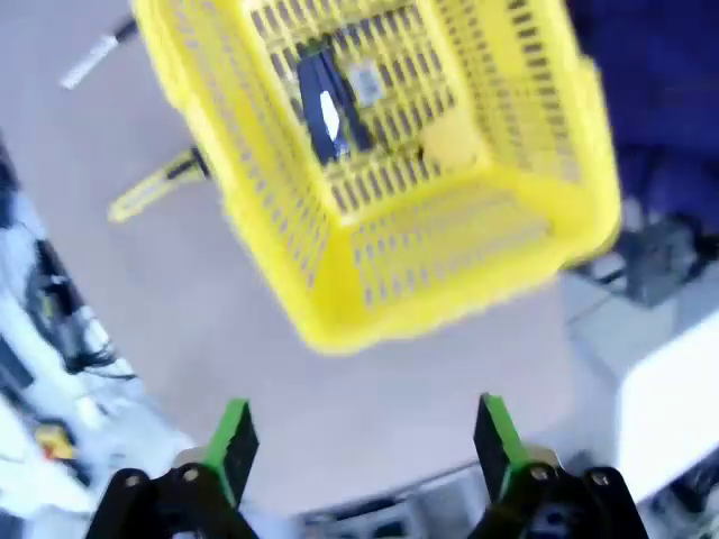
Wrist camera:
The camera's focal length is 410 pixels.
Pixel 518,264 is how far from the camera? Round it.
9 inches.
For this image, determine the depth of the stapler located at 327,110. Round it.
13 inches.
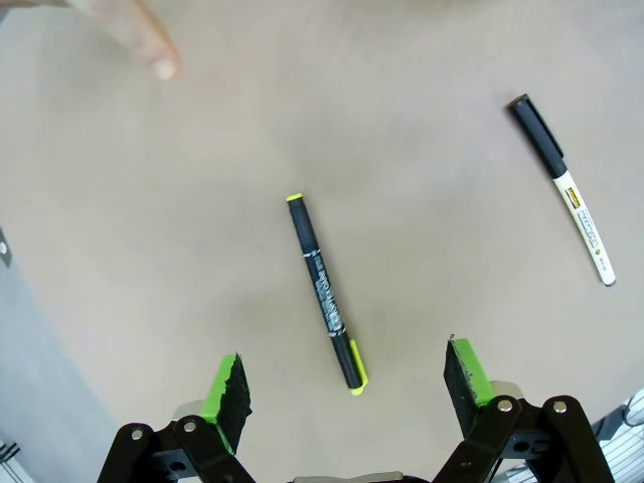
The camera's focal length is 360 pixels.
The thin black pen located at 324,291 is how far from the camera? Round it.
8 inches.
For this image, determine the depth of pixel 610,114. Round it.
7 inches.
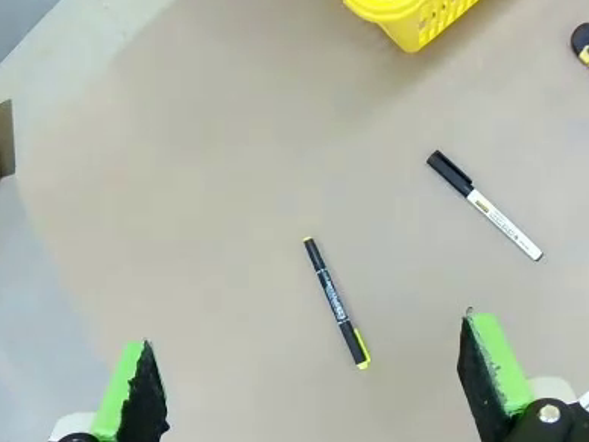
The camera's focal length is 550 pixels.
The pen located at 334,303 is how far from the camera? Round it.
20 inches.
For this image, determine the depth of pixel 403,257. Round it.
20 inches.
